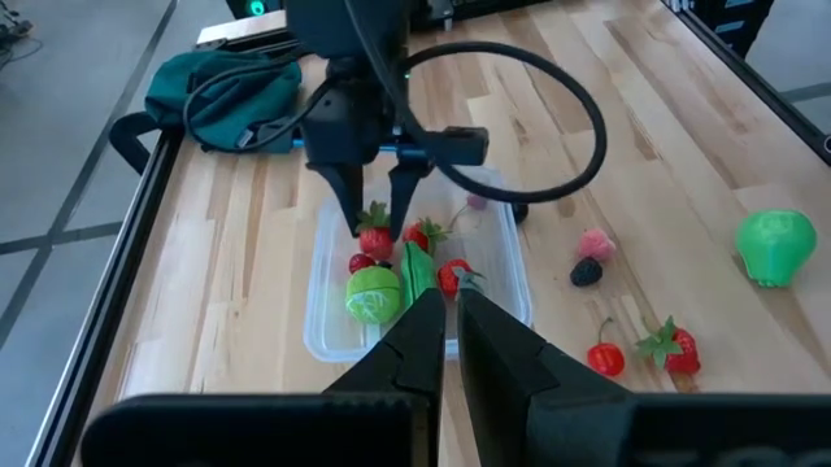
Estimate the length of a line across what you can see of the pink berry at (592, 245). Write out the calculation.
Real span ≈ 3.0 cm
Endpoints: (579, 245), (614, 245)
Span in the image = 614 - 579 = 35 px
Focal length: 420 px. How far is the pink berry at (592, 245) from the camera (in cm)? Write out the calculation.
Depth = focal length * real span / span in the image = 420 * 3.0 / 35 = 36.0 cm
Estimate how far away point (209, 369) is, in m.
0.389
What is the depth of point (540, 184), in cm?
45.9
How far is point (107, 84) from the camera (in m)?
2.795
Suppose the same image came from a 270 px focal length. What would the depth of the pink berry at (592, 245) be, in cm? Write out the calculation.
Depth = focal length * real span / span in the image = 270 * 3.0 / 35 = 23.1 cm
